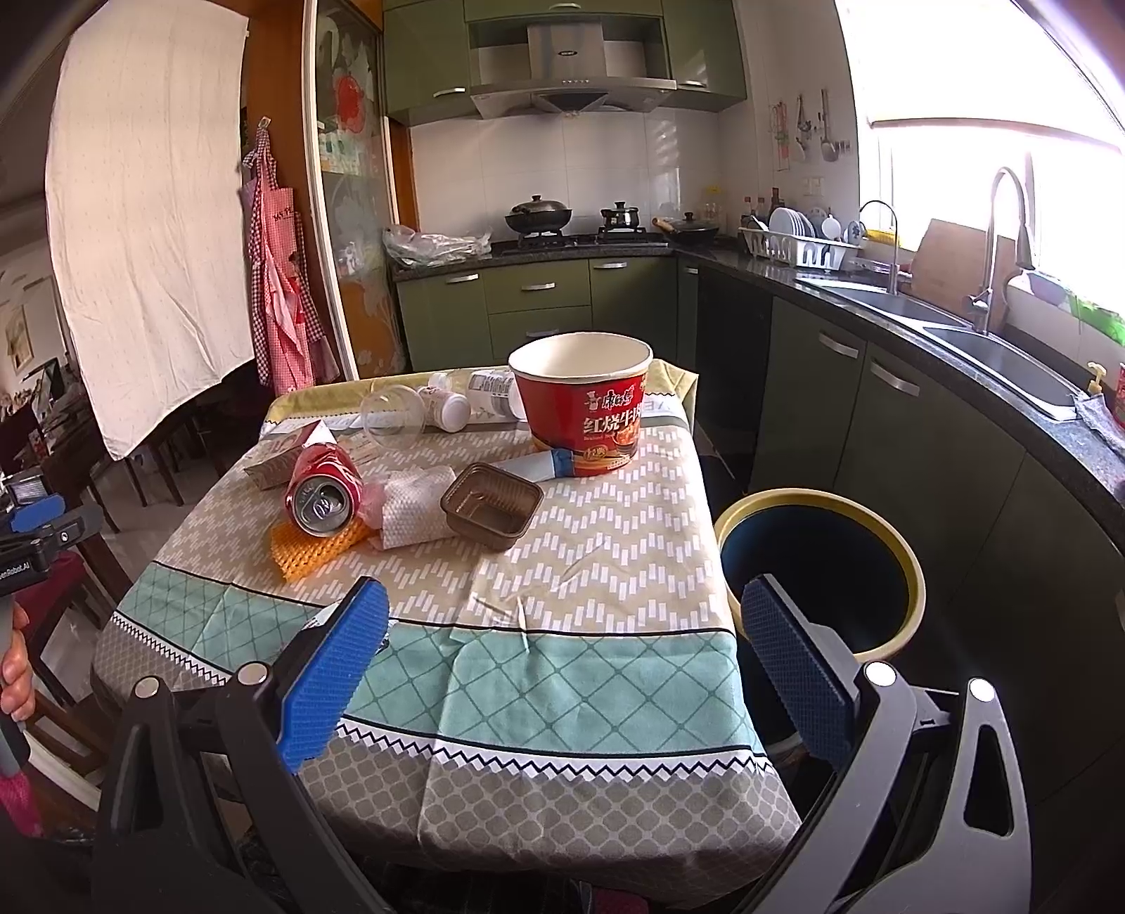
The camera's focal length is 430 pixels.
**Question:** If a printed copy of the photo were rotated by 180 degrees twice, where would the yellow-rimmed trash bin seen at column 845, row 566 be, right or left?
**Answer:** right

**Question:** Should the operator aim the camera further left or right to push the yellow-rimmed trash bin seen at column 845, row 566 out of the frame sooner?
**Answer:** left

